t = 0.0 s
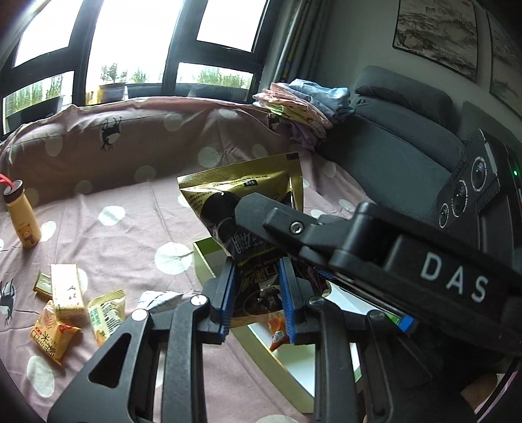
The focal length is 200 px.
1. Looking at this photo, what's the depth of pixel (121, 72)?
About 74.4 cm
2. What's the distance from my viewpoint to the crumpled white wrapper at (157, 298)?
About 21.5 cm
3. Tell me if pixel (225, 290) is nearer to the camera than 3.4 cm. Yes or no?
No
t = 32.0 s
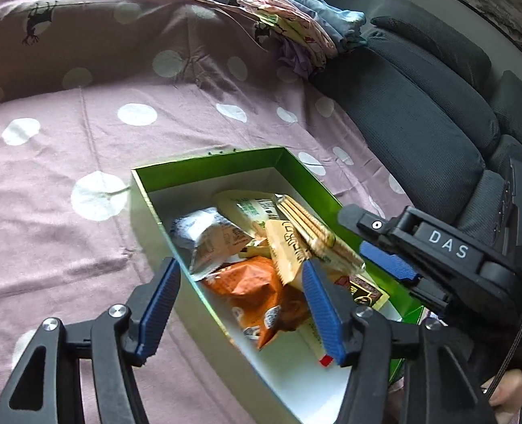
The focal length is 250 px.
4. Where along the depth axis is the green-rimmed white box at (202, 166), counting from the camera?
About 24.1 cm
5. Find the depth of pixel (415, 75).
About 65.8 cm
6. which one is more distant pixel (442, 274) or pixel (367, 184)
Pixel (367, 184)
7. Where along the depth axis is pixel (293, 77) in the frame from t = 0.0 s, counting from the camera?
About 110.4 cm
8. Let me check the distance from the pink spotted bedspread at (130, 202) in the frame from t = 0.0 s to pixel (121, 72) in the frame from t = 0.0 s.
About 102.1 cm
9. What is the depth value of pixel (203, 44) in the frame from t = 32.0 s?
About 46.3 cm
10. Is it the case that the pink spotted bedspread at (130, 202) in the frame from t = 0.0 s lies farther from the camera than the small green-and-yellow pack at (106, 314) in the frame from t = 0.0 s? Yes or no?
Yes
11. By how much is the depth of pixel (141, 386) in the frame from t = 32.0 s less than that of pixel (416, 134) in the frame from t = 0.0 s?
51.0 cm
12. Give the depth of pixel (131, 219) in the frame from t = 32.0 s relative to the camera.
About 22.0 cm
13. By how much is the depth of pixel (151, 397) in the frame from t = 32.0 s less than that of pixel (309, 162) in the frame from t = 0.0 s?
61.6 cm
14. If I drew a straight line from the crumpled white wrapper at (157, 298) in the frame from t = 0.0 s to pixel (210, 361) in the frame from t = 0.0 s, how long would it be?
About 10.5 cm
